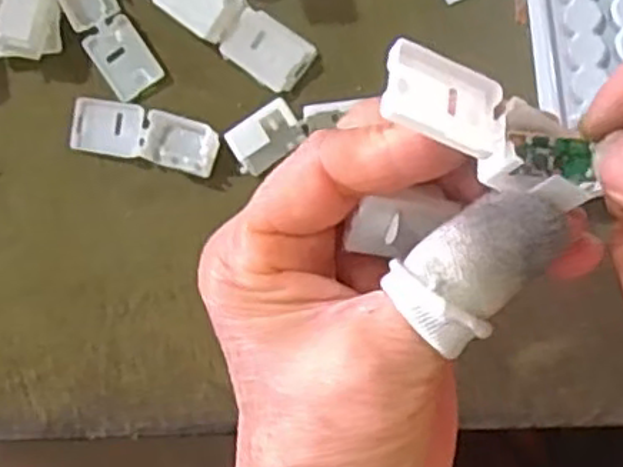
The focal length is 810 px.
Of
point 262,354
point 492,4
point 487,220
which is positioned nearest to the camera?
point 487,220

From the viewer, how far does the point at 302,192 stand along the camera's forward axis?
0.196 meters

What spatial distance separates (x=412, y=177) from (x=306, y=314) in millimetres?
43

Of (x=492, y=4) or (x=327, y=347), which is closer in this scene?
(x=327, y=347)

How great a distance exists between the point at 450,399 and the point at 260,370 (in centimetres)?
5.6

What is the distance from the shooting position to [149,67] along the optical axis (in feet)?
0.995

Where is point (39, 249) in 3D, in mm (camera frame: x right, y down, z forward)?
(-103, 6, 308)

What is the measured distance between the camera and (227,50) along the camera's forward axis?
294 mm

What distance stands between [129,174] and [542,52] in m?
0.155

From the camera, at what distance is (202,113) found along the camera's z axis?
304mm

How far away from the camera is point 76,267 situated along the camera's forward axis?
0.305 metres

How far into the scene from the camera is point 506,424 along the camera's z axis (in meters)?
0.280

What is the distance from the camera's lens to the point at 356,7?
301mm

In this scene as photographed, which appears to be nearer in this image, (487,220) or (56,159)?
(487,220)

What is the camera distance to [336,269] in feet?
0.719

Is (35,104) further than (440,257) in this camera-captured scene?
Yes

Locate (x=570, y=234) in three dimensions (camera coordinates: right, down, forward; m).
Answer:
(0.062, 0.000, 0.193)

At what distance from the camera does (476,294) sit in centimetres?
18.5

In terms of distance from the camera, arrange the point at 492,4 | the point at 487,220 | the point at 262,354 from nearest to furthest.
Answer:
the point at 487,220
the point at 262,354
the point at 492,4

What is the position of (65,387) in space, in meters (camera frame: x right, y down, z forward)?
(-0.092, 0.057, 0.301)

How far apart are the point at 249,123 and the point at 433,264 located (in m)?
0.119

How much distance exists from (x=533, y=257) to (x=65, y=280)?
0.189 meters
